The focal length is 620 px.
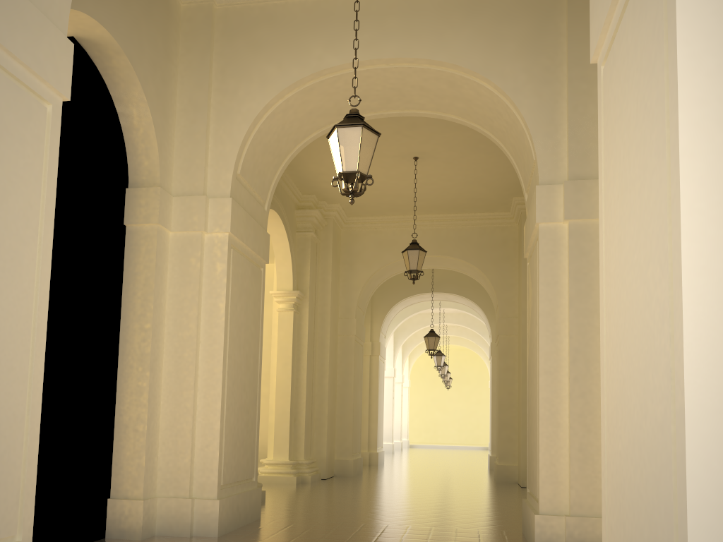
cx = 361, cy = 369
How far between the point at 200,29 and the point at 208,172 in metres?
1.80

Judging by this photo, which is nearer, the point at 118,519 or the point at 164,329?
the point at 118,519

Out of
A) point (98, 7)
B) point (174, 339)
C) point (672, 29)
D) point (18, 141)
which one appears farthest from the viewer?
point (174, 339)

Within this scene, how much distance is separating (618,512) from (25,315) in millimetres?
3757

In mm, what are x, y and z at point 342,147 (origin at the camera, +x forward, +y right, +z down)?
(5462, -165, -1960)

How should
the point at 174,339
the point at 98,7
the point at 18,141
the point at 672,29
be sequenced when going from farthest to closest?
the point at 174,339, the point at 98,7, the point at 18,141, the point at 672,29

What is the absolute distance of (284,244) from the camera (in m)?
13.5

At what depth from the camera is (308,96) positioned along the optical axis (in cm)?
782

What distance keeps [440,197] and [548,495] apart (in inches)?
371

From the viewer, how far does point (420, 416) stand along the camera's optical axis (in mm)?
41845

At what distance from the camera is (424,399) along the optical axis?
137 feet

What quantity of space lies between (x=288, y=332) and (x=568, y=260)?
814cm

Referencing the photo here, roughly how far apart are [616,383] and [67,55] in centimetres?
426

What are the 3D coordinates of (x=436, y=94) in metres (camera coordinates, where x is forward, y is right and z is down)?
(7.94, 0.97, -3.53)

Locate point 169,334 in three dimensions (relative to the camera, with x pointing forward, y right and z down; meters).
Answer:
(7.32, -2.28, -0.42)

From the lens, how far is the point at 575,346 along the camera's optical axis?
653 cm

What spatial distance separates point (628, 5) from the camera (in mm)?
3046

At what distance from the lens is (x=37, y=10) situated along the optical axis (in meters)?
4.05

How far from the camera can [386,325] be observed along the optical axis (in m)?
21.1

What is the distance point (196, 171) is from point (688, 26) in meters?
6.15

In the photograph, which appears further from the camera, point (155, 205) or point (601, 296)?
point (155, 205)

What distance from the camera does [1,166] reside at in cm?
381

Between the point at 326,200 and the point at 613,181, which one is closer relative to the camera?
the point at 613,181
